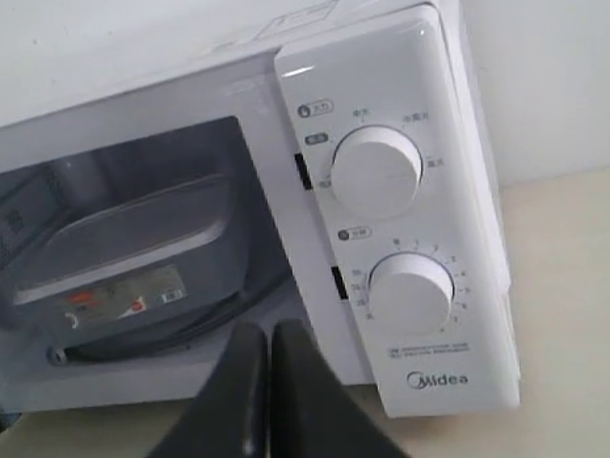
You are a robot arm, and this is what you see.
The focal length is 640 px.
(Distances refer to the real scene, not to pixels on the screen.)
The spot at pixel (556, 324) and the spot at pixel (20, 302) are 16.2 inches apart.
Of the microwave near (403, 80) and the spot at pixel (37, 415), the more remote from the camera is the spot at pixel (37, 415).
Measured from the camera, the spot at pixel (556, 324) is 19.2 inches away.
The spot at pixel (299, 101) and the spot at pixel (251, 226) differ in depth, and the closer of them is the spot at pixel (299, 101).
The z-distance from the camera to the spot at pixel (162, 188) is 24.6 inches.
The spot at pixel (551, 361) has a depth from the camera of 18.0 inches.
